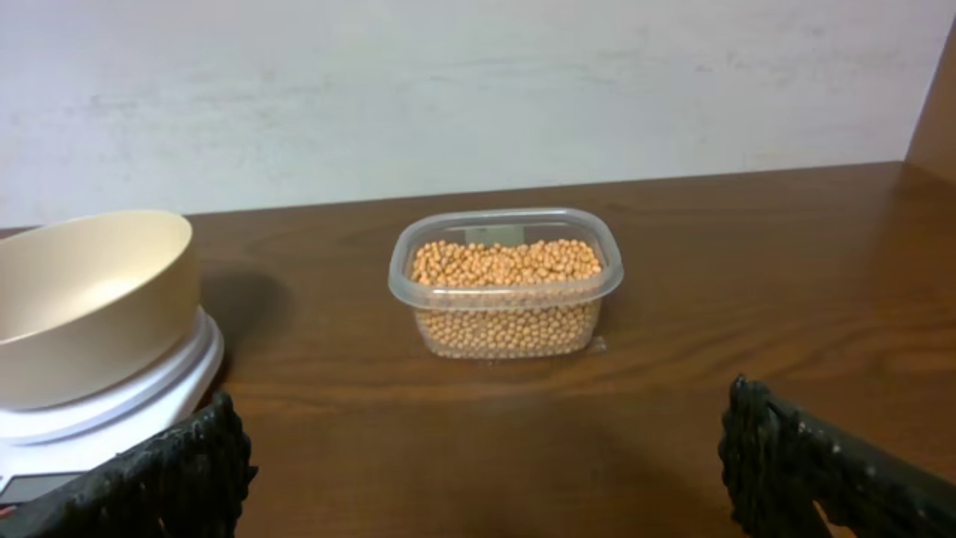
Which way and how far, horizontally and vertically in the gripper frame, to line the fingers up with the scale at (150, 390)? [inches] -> It's 8.1 inches left and 5.0 inches down in the gripper's frame.
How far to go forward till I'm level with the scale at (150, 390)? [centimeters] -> Around 17.1 centimeters forward.
